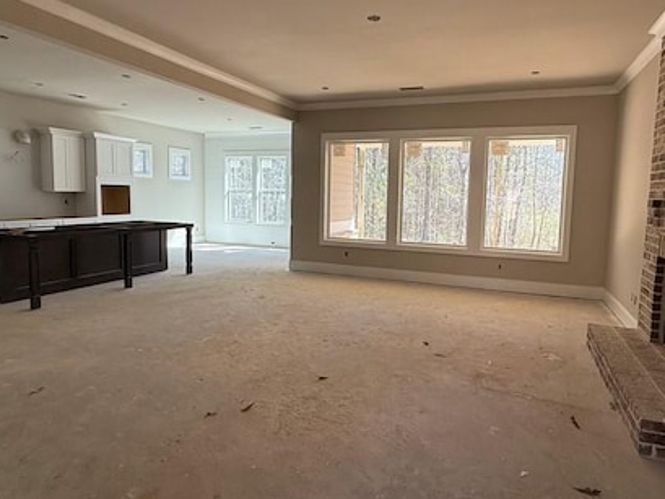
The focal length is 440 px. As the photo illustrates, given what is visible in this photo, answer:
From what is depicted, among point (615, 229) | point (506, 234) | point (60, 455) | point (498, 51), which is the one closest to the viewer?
point (60, 455)

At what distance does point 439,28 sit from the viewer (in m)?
3.69

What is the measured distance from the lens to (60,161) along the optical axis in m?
7.88

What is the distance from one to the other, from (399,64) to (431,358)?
10.6 feet

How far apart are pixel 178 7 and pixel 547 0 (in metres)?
2.88

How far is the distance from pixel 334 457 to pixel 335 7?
10.4 feet

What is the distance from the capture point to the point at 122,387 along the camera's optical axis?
10.2 ft

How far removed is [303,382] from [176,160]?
8.53 meters

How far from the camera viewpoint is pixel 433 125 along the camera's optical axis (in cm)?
636

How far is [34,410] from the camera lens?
2.82 meters

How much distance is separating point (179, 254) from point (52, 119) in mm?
3235

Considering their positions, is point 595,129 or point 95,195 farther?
point 95,195

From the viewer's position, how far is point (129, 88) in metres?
6.39

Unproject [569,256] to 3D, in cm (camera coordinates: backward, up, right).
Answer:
(-568, -8, 322)

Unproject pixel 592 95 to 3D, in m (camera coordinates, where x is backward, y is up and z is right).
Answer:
(-5.36, 2.01, 3.40)

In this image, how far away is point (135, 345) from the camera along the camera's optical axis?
155 inches

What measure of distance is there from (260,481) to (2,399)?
1935 mm

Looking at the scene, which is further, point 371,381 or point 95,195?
point 95,195

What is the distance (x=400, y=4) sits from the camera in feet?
10.7

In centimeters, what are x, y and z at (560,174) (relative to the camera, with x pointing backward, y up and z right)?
(-570, 102, 311)

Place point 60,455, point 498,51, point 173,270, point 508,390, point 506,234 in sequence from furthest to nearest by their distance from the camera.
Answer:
point 173,270 → point 506,234 → point 498,51 → point 508,390 → point 60,455

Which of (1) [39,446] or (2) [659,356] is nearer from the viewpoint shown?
(1) [39,446]

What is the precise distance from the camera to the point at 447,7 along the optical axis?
3.26 m
